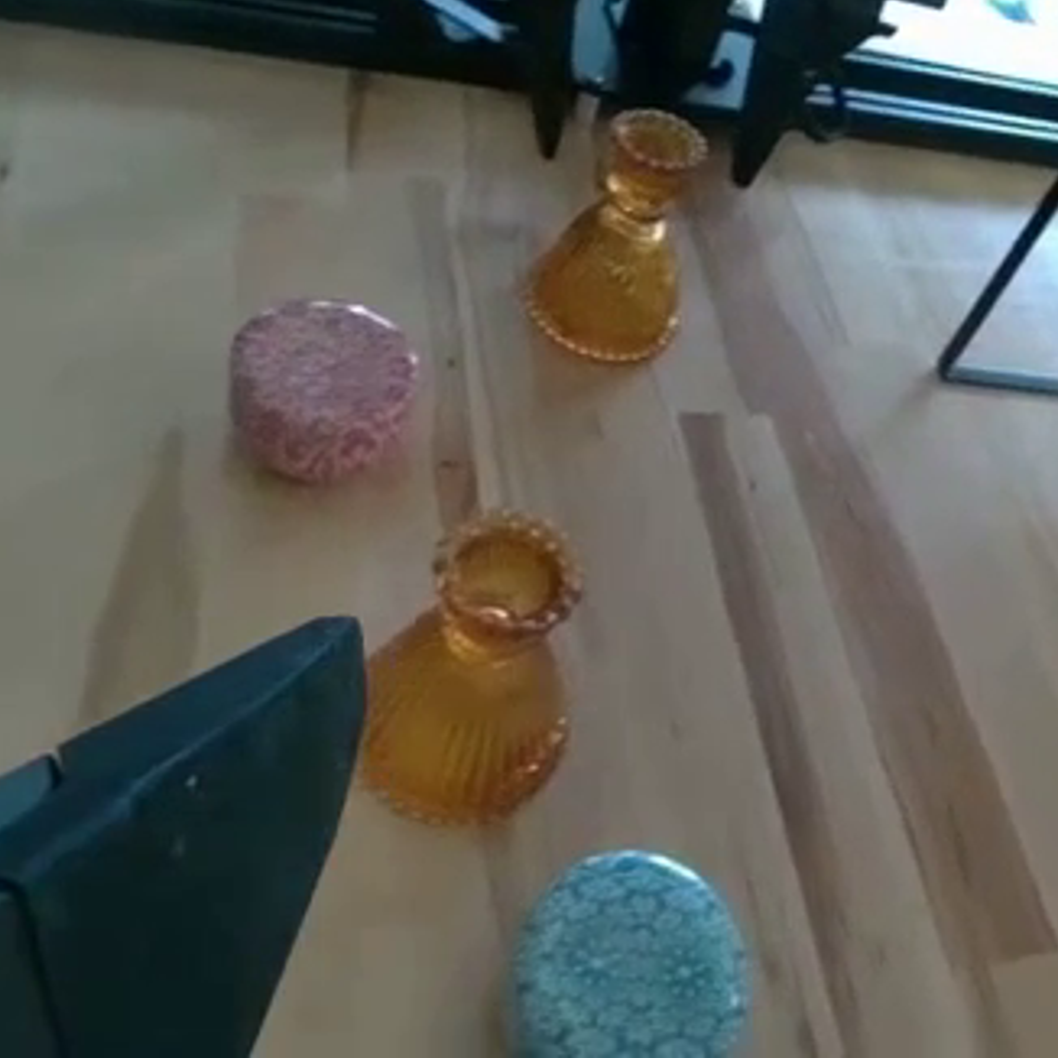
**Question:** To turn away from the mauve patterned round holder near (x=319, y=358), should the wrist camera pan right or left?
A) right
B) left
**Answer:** A) right

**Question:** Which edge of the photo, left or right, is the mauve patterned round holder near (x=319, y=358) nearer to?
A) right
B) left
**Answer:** B) left

